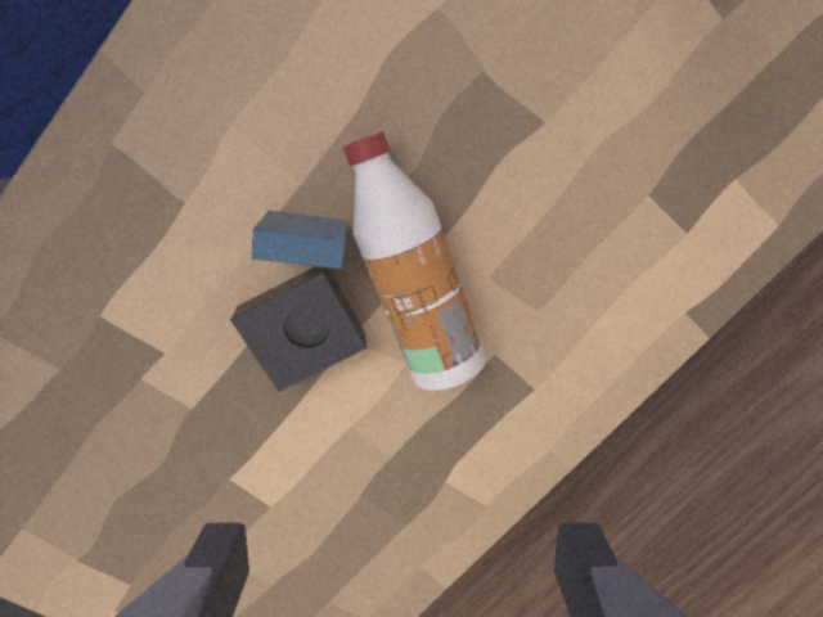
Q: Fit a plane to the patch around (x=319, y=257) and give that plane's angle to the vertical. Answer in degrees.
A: 90°
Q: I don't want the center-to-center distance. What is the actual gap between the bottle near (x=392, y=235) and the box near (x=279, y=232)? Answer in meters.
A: 0.005 m
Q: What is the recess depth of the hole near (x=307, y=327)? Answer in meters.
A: 0.007 m
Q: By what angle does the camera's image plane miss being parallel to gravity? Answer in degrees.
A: 69°
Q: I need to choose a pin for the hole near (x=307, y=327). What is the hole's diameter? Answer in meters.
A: 0.034 m
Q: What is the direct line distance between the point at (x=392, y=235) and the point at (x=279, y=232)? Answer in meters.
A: 0.073 m
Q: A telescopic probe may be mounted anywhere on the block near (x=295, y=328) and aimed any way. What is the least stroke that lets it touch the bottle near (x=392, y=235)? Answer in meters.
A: 0.024 m
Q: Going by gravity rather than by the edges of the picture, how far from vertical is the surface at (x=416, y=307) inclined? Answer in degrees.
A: 75°
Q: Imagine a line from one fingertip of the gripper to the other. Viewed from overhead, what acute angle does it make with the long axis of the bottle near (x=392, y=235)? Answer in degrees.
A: 69°
